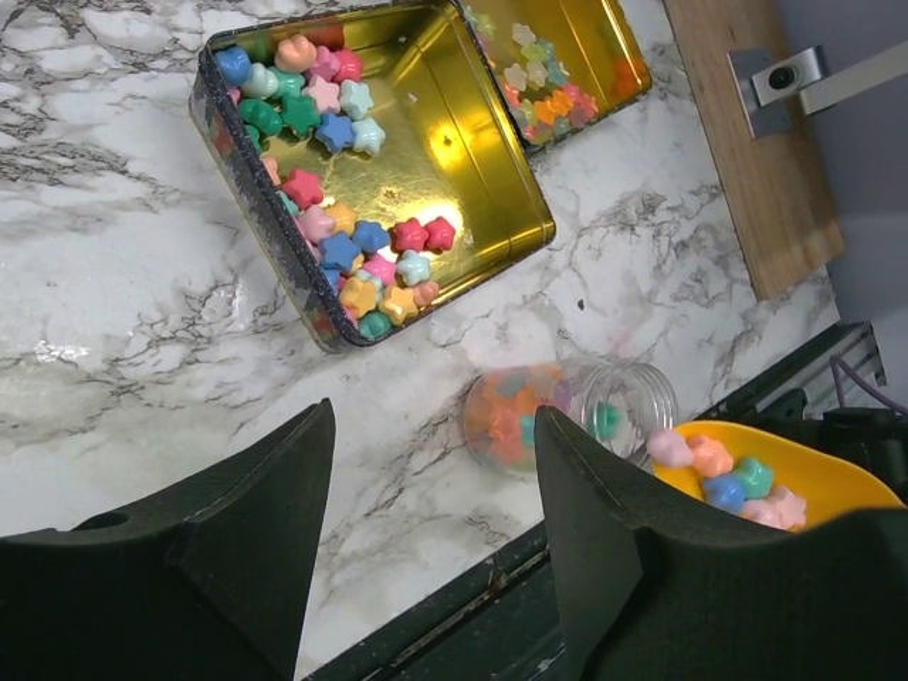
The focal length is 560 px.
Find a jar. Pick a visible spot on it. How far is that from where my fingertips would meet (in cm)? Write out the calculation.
Where the fingertips would meet: at (433, 418), depth ≈ 14.9 cm
Jar: at (619, 400), depth ≈ 29.2 cm
Ahead = object depth - fingertip depth = 29.2 - 14.9 = 14.3 cm
Right of the fingertips ≈ 9.1 cm
Down from the fingertips ≈ 0.9 cm
Straight-line distance = √(ahead² + right² + down²) = √(14.3² + 9.1² + 0.9²) = 17.0 cm
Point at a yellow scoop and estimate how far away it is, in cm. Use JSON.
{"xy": [837, 488], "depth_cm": 28.8}
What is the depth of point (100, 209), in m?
0.279
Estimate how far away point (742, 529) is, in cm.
6.8
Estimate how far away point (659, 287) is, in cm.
51.9
